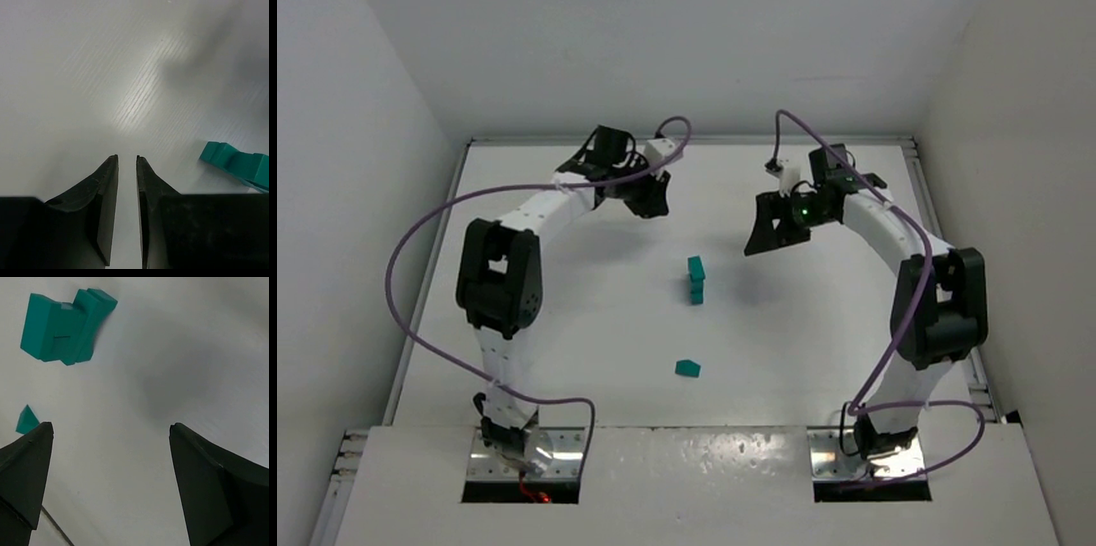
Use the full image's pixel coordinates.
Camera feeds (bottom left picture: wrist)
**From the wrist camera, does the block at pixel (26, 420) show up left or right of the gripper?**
left

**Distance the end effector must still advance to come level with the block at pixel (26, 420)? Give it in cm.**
12.9

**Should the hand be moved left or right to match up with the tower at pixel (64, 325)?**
left

